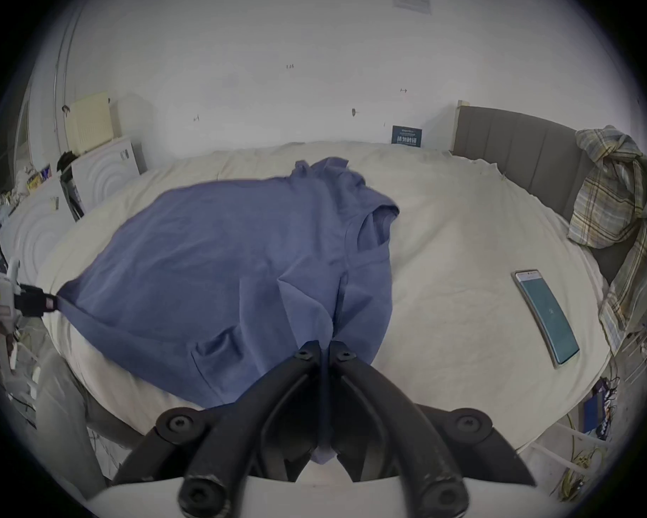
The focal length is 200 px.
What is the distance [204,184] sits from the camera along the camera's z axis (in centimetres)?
46.1

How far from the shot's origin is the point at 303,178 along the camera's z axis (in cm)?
42.9

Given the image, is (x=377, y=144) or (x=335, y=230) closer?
(x=335, y=230)

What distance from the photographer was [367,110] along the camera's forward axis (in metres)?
0.876

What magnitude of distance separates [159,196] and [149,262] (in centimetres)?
36.2

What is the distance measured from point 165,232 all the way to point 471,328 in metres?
0.490

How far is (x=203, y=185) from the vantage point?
0.457 meters

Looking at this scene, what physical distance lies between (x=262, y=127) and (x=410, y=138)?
0.850 meters

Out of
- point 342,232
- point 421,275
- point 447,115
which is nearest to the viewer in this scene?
point 421,275

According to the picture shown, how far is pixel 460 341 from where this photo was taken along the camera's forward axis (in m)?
0.163

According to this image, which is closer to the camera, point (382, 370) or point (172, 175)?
point (382, 370)

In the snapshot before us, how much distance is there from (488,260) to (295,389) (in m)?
0.318

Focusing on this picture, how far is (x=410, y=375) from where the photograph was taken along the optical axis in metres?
0.147

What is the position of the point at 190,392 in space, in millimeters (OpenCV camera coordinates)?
(-117, 119, 126)

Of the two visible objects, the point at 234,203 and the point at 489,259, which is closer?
the point at 489,259

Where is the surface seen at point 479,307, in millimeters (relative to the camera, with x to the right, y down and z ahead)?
(186, 59, 189)

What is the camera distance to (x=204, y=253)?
10.14 inches

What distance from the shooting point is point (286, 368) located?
81 mm

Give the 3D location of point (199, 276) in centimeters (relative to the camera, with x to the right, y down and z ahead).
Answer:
(-16.0, 2.4, 22.7)

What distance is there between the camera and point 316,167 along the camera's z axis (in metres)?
0.474

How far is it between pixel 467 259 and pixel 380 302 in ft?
0.579

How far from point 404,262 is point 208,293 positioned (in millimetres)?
245

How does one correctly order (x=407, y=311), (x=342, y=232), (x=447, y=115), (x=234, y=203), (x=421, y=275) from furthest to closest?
(x=447, y=115) > (x=234, y=203) > (x=342, y=232) > (x=421, y=275) > (x=407, y=311)
